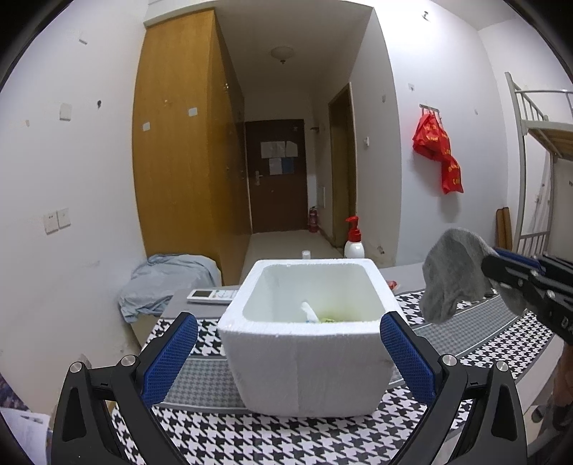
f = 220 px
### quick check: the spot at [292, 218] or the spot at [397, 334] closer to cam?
The spot at [397, 334].

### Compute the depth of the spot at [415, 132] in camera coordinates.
About 116.1 centimetres.

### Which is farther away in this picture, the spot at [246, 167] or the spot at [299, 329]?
The spot at [246, 167].

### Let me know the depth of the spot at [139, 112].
About 107.0 centimetres.

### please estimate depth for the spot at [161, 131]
About 115.0 centimetres.

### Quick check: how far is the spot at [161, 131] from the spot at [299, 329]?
About 155.3 centimetres.

